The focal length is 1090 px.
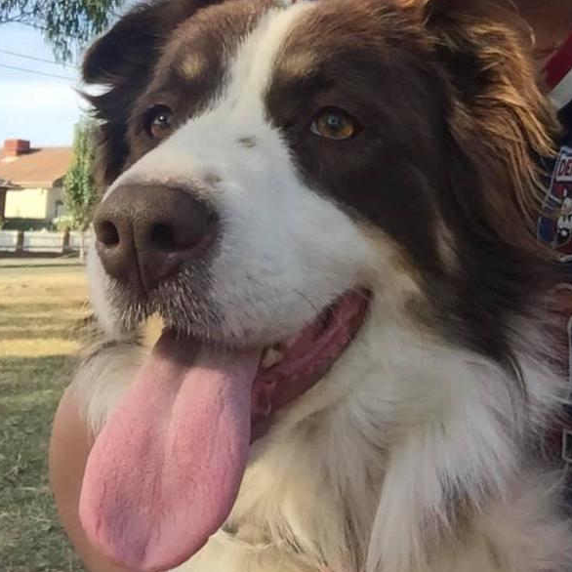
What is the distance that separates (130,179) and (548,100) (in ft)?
3.46

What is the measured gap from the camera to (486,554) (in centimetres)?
248

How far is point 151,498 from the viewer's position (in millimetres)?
2289

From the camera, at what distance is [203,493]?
2265mm

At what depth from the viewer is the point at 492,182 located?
8.57 feet

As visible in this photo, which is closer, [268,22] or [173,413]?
[173,413]

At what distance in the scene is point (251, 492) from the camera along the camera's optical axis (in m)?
2.66

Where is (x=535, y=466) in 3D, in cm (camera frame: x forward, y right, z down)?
(265, 61, 44)

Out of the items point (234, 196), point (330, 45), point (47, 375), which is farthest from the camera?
point (47, 375)

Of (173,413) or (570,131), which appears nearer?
(173,413)

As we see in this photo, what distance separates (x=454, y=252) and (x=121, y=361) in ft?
2.91

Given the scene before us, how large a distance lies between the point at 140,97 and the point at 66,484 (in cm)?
122

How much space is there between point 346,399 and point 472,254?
0.48 m

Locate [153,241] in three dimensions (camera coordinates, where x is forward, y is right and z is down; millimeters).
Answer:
(2162, -263, -88)

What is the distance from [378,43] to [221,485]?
1189 millimetres

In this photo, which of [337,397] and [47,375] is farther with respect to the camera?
[47,375]

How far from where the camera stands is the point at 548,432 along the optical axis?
105 inches

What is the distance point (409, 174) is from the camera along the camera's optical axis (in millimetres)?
2610

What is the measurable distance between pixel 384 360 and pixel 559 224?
60 cm

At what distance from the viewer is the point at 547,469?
2649 millimetres

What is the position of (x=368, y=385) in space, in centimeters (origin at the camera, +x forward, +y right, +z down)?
(257, 20, 23)

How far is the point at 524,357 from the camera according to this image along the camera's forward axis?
2630 mm

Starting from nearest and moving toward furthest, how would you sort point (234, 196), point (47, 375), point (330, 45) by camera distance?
point (234, 196), point (330, 45), point (47, 375)
